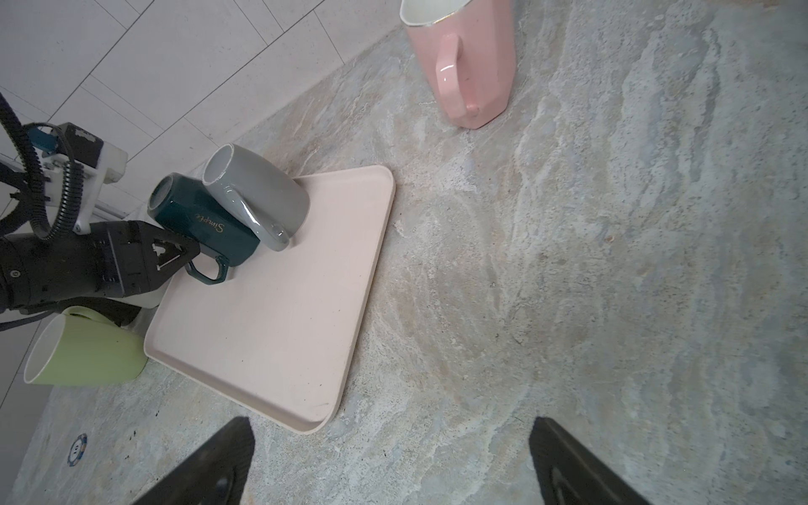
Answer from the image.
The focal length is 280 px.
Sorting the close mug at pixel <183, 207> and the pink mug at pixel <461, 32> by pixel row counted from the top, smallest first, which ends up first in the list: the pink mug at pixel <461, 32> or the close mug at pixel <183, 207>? The pink mug
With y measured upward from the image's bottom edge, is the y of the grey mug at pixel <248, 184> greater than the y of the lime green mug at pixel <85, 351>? Yes
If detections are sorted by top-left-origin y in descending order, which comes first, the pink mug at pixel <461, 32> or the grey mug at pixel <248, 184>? The grey mug
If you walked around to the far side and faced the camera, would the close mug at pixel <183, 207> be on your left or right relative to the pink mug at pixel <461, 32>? Right
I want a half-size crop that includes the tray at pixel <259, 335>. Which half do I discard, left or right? Right
